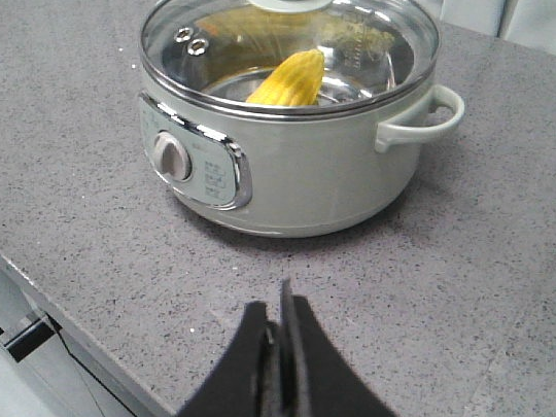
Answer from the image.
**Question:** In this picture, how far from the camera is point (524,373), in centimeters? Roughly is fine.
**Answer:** 35 cm

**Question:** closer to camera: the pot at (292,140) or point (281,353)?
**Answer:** point (281,353)

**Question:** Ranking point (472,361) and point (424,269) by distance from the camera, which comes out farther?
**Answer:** point (424,269)

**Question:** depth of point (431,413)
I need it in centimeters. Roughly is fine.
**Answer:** 33 cm

